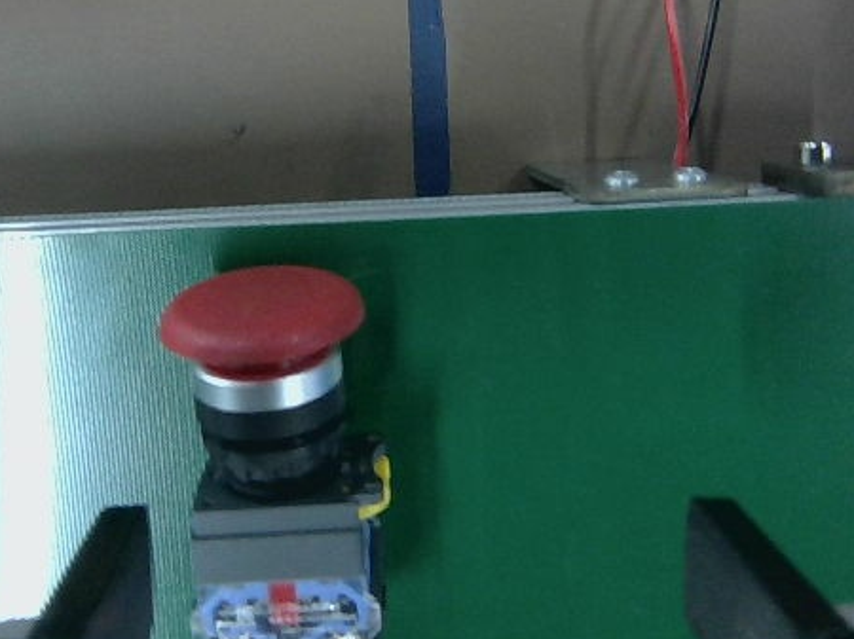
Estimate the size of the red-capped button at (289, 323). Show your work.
Physical size ≈ 3.9 cm
Endpoints: (162, 323), (361, 323)
Size in the image = 361 - 162 = 199 px
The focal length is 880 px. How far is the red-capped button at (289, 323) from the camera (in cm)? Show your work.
Distance = focal length · physical size / size in the image = 880 · 3.9 / 199 = 17.2 cm
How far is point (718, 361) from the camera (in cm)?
18.9
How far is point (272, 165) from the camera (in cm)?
25.8
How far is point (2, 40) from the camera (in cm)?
25.7
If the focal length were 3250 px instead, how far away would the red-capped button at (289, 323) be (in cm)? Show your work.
Distance = focal length · physical size / size in the image = 3250 · 3.9 / 199 = 63.7 cm
